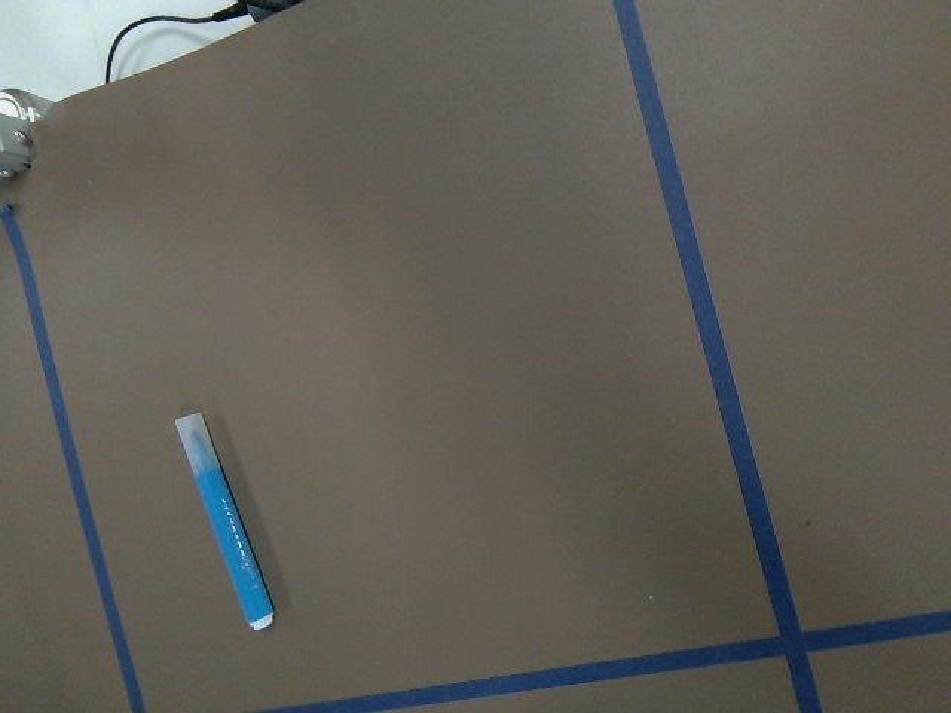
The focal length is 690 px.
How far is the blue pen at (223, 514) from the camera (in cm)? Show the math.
Actual size ~ 13.3 cm
Endpoints: (186, 415), (265, 627)
Size in the image = sqrt((265 - 186)**2 + (627 - 415)**2) = 226 px
Distance from the camera = focal length * actual size / size in the image = 690 * 13.3 / 226 = 40.6 cm
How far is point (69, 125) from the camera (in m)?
0.432
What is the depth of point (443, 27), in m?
0.369
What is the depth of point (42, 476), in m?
0.449
